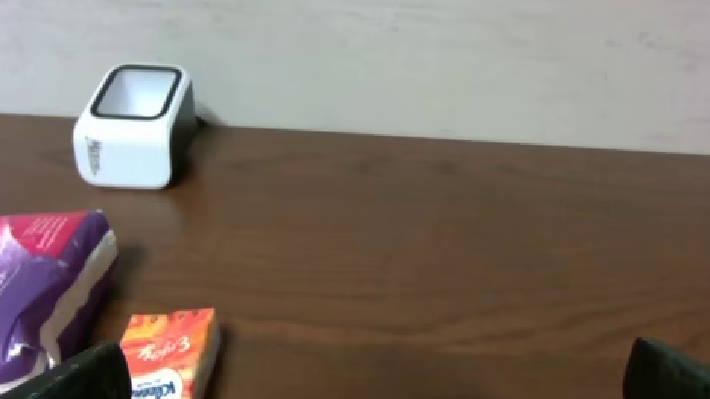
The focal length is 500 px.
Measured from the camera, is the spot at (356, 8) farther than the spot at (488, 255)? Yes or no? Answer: Yes
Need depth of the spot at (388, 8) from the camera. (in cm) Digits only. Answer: 53.6
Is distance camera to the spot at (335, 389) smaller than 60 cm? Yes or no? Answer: Yes
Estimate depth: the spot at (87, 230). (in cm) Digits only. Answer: 32.1
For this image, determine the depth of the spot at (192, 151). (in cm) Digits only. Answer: 55.0
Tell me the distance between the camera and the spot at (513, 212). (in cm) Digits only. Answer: 46.7
